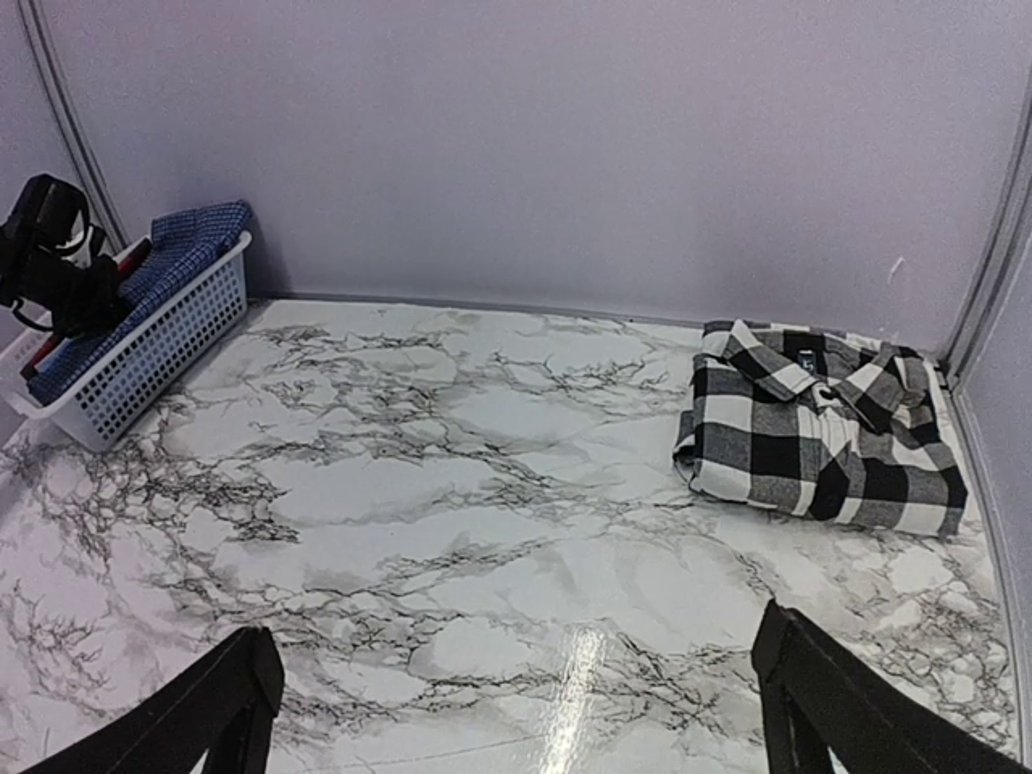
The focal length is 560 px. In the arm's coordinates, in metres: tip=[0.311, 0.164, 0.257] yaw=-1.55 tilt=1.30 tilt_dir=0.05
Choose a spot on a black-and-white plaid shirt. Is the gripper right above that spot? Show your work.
Black-and-white plaid shirt: pixel (808, 423)
Where the gripper would land: below the picture
Error right in the picture: about 0.208 m
Error up in the picture: about 0.220 m
Picture right, in the arm's axes = (cos(yaw), sin(yaw)) = (cos(-1.55), sin(-1.55)) = (0.021, -1.000)
Picture up, in the arm's axes = (-sin(yaw), cos(yaw)) = (1.000, 0.021)
Move = error right * picture right + error up * picture up = 0.208 * (0.021, -1.000) + 0.220 * (1.000, 0.021) = (0.224, -0.203) m
Goal = tip + move = (0.311, 0.164) + (0.224, -0.203) = (0.535, -0.039) m
Distance to move = sqrt(0.224^2 + (-0.203)^2) = 0.302 m
Lined up (within 0.02 m)? 0.302 >= 0.02, so no
